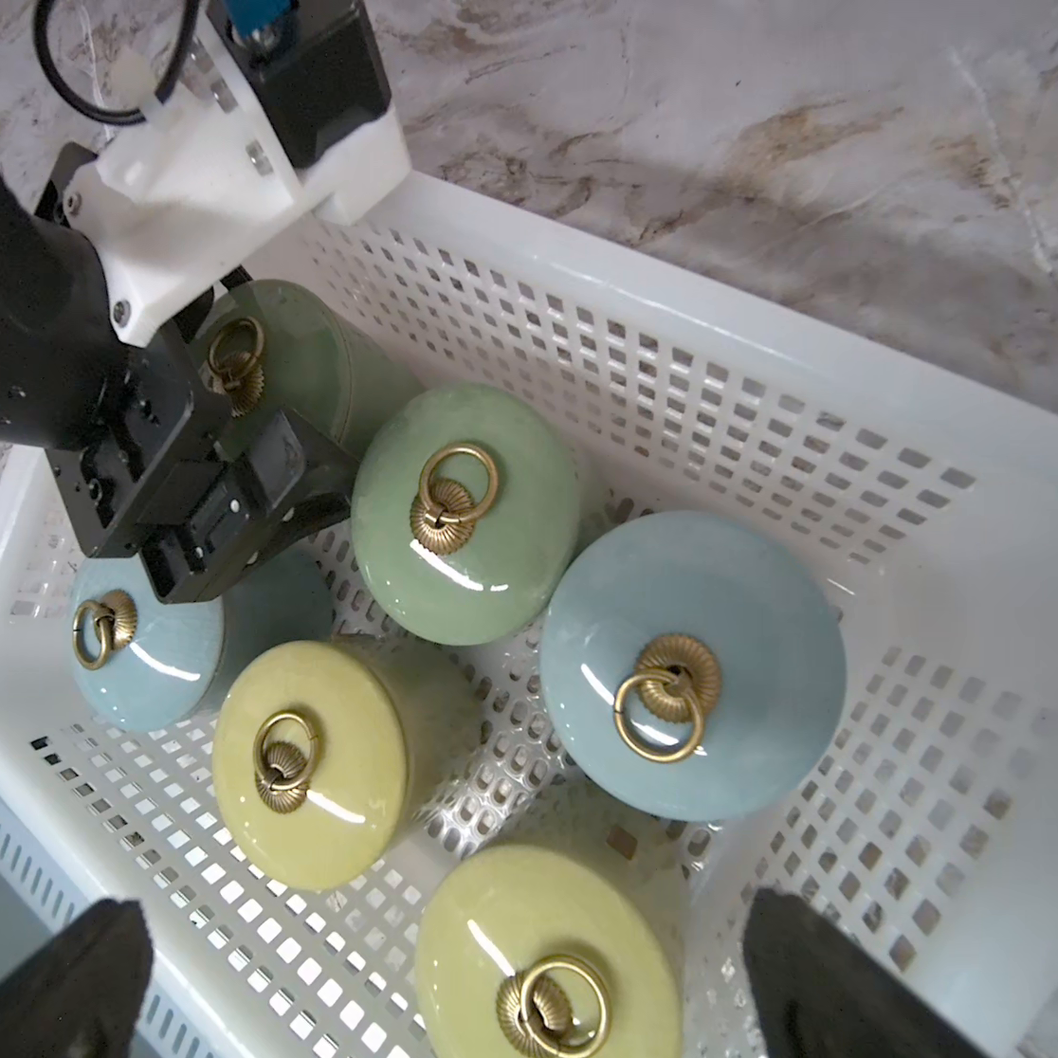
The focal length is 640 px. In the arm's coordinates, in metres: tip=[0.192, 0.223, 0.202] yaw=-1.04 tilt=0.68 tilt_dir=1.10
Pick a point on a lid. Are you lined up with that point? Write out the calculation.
Lid: at (314, 354)
Where the gripper would land if lowered straight down: (588, 786)
Error right in the picture ≈ -0.092 m
Error up in the picture ≈ 0.130 m
Picture right, in the arm's axes = (cos(yaw), sin(yaw)) = (cos(-1.04), sin(-1.04)) = (0.506, -0.862)
Picture up, in the arm's axes = (-sin(yaw), cos(yaw)) = (0.862, 0.506)
Move = error right · picture right + error up · picture up = -0.092 · (0.506, -0.862) + 0.130 · (0.862, 0.506) = (0.066, 0.145) m
Target = tip + move = (0.192, 0.223) + (0.066, 0.145) = (0.258, 0.368) m
Distance to move = √(0.066² + 0.145²) = 0.159 m
Lined up (within 0.02 m)? 0.159 ≥ 0.02, so no
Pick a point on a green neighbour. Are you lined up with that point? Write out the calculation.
Green neighbour: at (464, 512)
Where the gripper would land if lowered straight down: (588, 786)
Error right in the picture ≈ -0.034 m
Error up in the picture ≈ 0.074 m
Picture right, in the arm's axes = (cos(yaw), sin(yaw)) = (cos(-1.04), sin(-1.04)) = (0.506, -0.862)
Picture up, in the arm's axes = (-sin(yaw), cos(yaw)) = (0.862, 0.506)
Move = error right · picture right + error up · picture up = -0.034 · (0.506, -0.862) + 0.074 · (0.862, 0.506) = (0.047, 0.067) m
Target = tip + move = (0.192, 0.223) + (0.047, 0.067) = (0.239, 0.290) m
Distance to move = √(0.047² + 0.067²) = 0.082 m
Lined up (within 0.02 m)? 0.082 ≥ 0.02, so no
